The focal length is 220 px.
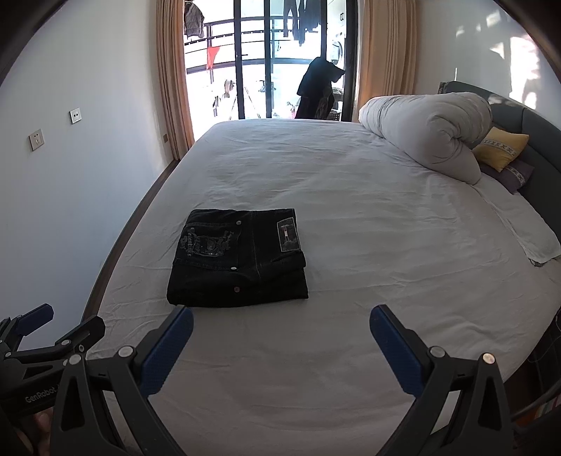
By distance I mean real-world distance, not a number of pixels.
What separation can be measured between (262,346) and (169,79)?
2.212 m

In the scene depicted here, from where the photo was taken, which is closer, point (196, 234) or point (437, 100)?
point (196, 234)

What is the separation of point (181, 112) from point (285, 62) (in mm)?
1572

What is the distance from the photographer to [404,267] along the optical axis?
41.1cm

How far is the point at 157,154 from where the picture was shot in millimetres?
1678

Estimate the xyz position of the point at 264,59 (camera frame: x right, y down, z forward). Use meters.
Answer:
(-0.225, -2.440, 2.079)

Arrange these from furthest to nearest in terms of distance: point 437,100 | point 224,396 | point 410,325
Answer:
1. point 437,100
2. point 410,325
3. point 224,396

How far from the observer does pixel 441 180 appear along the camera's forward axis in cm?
73.8

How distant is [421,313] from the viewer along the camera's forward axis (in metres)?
0.330

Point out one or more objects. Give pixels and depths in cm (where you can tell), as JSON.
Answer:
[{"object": "rolled white duvet", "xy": [428, 133], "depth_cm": 67.6}, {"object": "yellow cushion", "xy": [500, 149]}, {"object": "glass balcony door", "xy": [267, 70]}]

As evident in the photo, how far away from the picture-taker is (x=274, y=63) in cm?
213.7

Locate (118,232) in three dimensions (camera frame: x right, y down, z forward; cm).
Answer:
(-118.2, -7.6, 123.3)

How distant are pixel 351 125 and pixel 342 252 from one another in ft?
3.872

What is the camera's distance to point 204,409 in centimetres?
21.8

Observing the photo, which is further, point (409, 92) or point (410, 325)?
point (409, 92)

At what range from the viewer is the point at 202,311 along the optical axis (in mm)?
331

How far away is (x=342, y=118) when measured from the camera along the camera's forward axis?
259.9 cm

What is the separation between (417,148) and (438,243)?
56.5 centimetres
